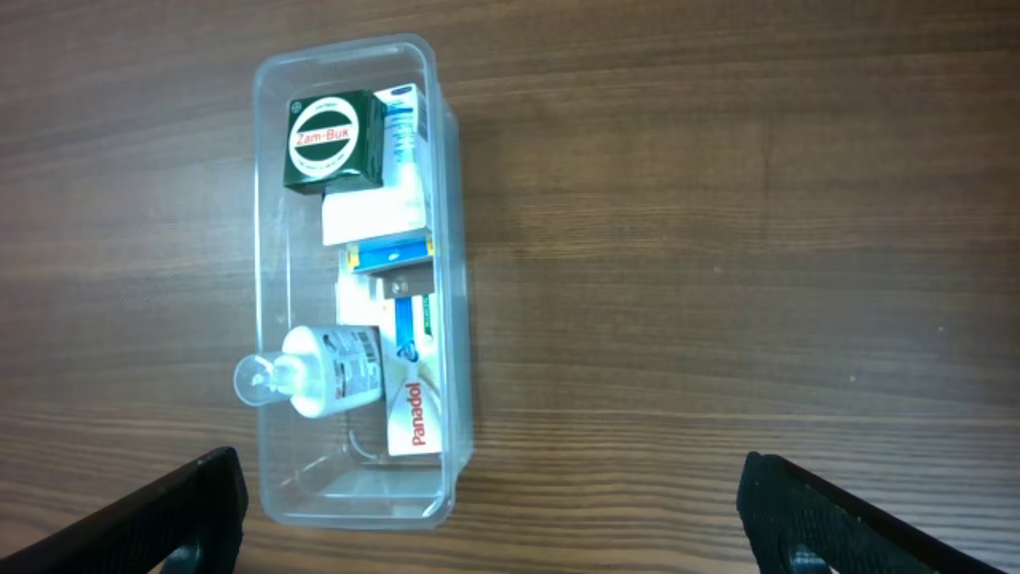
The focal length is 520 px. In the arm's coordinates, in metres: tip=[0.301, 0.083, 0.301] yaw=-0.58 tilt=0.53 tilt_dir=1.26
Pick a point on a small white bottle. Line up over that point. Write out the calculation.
Small white bottle: pixel (324, 373)
Spot straight below the gripper: (568, 363)
Gap right in the image ≈ -0.155 m
Gap up in the image ≈ -0.003 m
Image right, in the arm's axes = (cos(yaw), sin(yaw)) = (cos(-0.58), sin(-0.58)) = (0.836, -0.548)
Image up, in the arm's axes = (-sin(yaw), cos(yaw)) = (0.548, 0.836)
Move = gap right × image right + gap up × image up = -0.155 × (0.836, -0.548) + (-0.003) × (0.548, 0.836) = (-0.131, 0.082) m
Goal = tip + move = (0.301, 0.083) + (-0.131, 0.082) = (0.170, 0.165) m
Length of the move = √((-0.131)² + 0.082²) = 0.155 m
Lined up before moving (within 0.02 m)? 0.155 ≥ 0.02, so no
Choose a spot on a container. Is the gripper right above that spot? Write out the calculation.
Container: pixel (335, 483)
Spot straight below the gripper: (568, 363)
Gap right in the image ≈ -0.173 m
Gap up in the image ≈ -0.090 m
Image right, in the arm's axes = (cos(yaw), sin(yaw)) = (cos(-0.58), sin(-0.58)) = (0.836, -0.548)
Image up, in the arm's axes = (-sin(yaw), cos(yaw)) = (0.548, 0.836)
Move = gap right × image right + gap up × image up = -0.173 × (0.836, -0.548) + (-0.090) × (0.548, 0.836) = (-0.194, 0.020) m
Goal = tip + move = (0.301, 0.083) + (-0.194, 0.020) = (0.107, 0.103) m
Length of the move = √((-0.194)² + 0.020²) = 0.195 m
Lined up (within 0.02 m)? 0.195 ≥ 0.02, so no
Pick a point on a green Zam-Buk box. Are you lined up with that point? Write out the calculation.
Green Zam-Buk box: pixel (338, 120)
Spot straight below the gripper: (568, 363)
Gap right in the image ≈ -0.148 m
Gap up in the image ≈ 0.165 m
Image right, in the arm's axes = (cos(yaw), sin(yaw)) = (cos(-0.58), sin(-0.58)) = (0.836, -0.548)
Image up, in the arm's axes = (-sin(yaw), cos(yaw)) = (0.548, 0.836)
Move = gap right × image right + gap up × image up = -0.148 × (0.836, -0.548) + 0.165 × (0.548, 0.836) = (-0.033, 0.219) m
Goal = tip + move = (0.301, 0.083) + (-0.033, 0.219) = (0.268, 0.302) m
Length of the move = √((-0.033)² + 0.219²) = 0.221 m
Lined up (within 0.02 m)? 0.221 ≥ 0.02, so no
